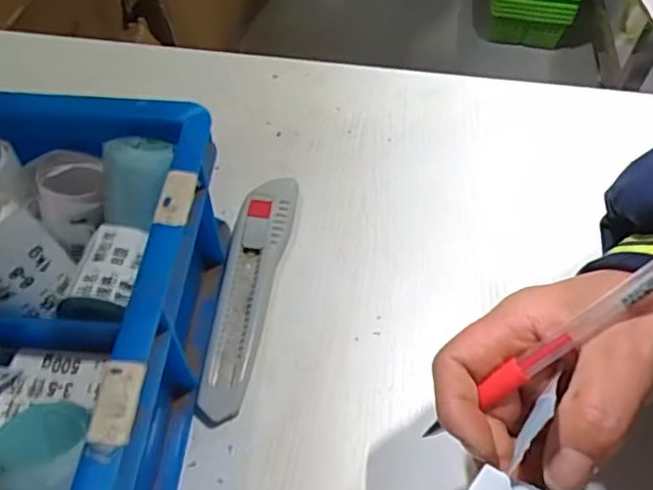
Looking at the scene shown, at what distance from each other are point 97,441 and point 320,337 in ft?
0.509

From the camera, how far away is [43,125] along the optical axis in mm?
310

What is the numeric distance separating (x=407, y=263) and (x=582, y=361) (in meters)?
0.162

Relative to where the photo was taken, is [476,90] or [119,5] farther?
[119,5]

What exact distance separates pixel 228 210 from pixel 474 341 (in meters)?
0.201

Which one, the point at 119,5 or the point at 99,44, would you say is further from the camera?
the point at 119,5

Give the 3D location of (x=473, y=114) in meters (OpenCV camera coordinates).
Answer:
(0.109, -0.097, 0.446)

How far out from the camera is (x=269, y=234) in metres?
0.370

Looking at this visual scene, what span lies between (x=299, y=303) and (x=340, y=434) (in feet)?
0.259

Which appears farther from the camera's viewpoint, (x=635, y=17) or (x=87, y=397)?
(x=635, y=17)

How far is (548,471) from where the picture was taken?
219 mm

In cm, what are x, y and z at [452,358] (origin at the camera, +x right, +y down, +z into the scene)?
(5.2, 4.7, 24.9)

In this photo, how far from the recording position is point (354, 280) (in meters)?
0.369

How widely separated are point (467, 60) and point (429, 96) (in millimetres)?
1187

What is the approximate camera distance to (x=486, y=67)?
157.1 centimetres

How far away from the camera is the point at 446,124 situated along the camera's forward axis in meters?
0.441

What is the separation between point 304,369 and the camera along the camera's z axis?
33.5cm

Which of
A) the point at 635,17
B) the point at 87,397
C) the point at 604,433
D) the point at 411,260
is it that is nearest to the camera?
the point at 604,433

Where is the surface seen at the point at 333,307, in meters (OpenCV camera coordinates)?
(0.004, 0.037, 0.357)

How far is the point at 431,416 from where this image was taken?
1.061 ft

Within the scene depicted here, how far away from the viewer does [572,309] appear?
0.799 ft

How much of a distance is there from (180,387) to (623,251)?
0.226m

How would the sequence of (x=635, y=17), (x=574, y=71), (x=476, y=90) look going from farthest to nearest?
(x=574, y=71), (x=635, y=17), (x=476, y=90)
